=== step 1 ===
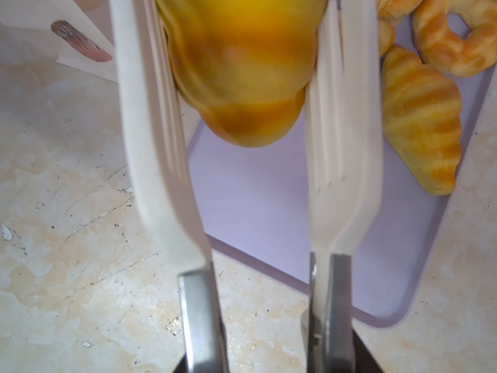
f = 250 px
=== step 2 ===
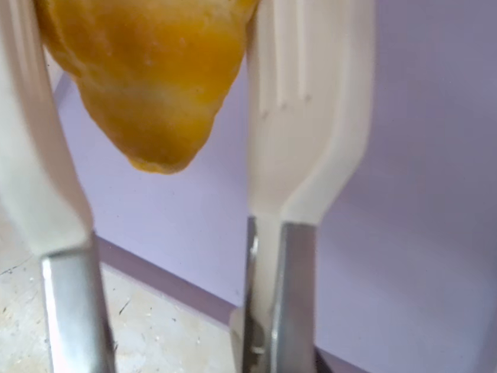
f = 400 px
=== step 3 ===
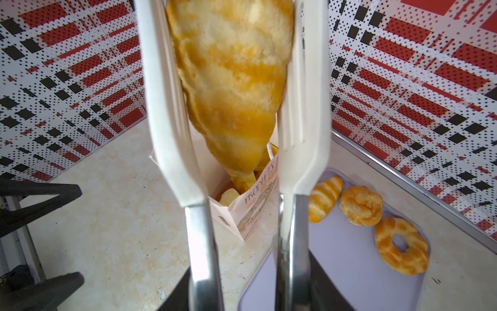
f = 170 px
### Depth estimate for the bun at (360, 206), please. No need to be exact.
Roughly 378mm

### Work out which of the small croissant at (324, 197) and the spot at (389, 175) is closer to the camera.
The small croissant at (324, 197)

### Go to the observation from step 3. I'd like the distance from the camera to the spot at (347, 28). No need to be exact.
Roughly 378mm

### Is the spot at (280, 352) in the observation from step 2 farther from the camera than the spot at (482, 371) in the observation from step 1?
No

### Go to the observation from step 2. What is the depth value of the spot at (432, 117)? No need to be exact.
Roughly 238mm

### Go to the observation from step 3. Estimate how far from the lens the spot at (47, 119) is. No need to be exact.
Roughly 440mm

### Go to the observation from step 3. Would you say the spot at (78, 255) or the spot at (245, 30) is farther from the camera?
The spot at (78, 255)

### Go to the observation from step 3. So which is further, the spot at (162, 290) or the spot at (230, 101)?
The spot at (162, 290)

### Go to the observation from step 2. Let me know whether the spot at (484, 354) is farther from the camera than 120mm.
Yes

